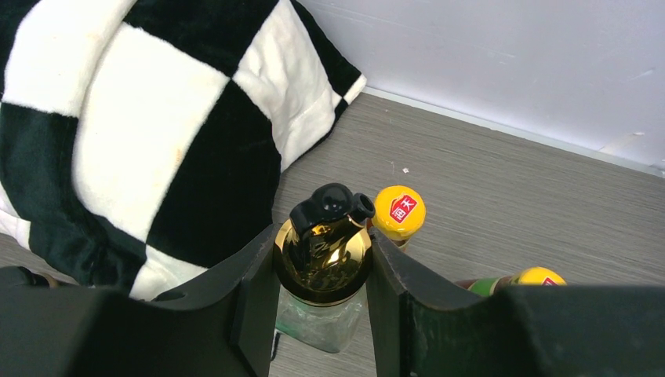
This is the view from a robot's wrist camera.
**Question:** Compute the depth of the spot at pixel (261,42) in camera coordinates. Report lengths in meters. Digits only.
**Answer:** 0.325

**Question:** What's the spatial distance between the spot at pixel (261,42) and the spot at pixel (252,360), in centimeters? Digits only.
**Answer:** 30.8

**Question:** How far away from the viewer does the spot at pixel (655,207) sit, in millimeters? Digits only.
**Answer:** 438

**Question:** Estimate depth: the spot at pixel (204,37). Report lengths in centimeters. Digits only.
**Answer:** 28.5

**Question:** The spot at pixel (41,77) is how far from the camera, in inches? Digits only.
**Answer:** 9.3

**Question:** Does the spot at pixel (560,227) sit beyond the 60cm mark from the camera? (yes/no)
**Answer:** No.

